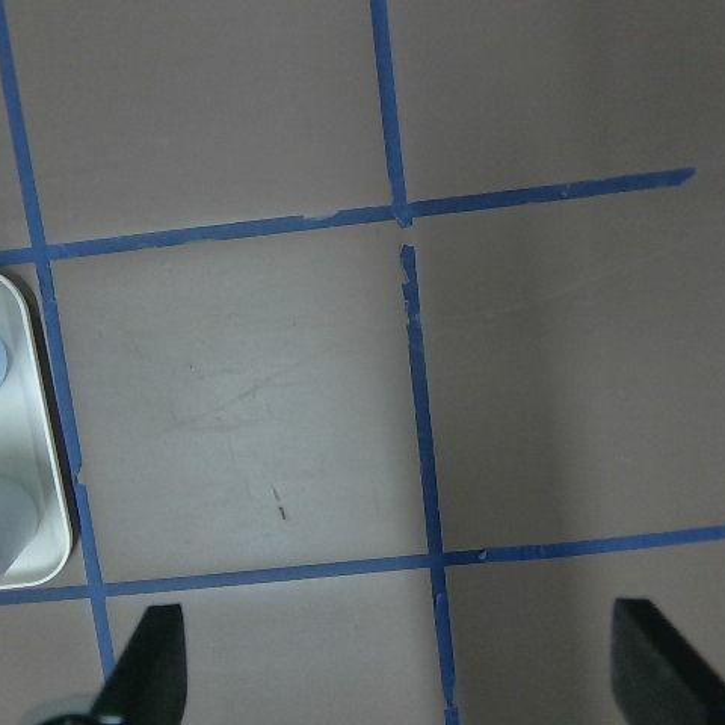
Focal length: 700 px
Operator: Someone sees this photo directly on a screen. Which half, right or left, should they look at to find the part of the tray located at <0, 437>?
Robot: left
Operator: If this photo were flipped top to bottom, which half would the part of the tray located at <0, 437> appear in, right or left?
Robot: left
